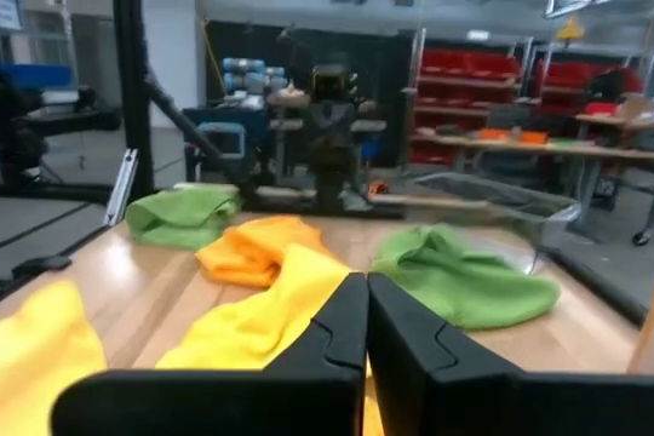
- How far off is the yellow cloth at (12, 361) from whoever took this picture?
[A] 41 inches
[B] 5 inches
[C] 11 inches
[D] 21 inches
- C
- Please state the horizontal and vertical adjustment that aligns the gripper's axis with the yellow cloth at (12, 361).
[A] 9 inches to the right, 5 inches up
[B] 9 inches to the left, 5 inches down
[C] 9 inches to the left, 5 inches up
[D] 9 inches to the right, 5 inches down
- B
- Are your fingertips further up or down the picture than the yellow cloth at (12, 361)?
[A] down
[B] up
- B
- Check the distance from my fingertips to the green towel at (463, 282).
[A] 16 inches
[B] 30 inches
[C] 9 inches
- A
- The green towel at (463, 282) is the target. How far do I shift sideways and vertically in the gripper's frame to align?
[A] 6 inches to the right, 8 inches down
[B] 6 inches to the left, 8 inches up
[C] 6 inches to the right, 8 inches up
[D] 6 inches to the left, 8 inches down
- A
